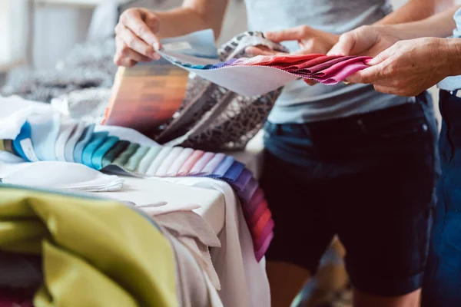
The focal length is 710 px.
[request] In this picture, how far from the camera is the leopard print fabric at pixel [220, 107]? (in feet)
[reply] 5 ft.
[request] Would a 3.3 ft slot accommodate the denim shorts at pixel [356, 193] widthwise? Return a boolean.
[reply] True
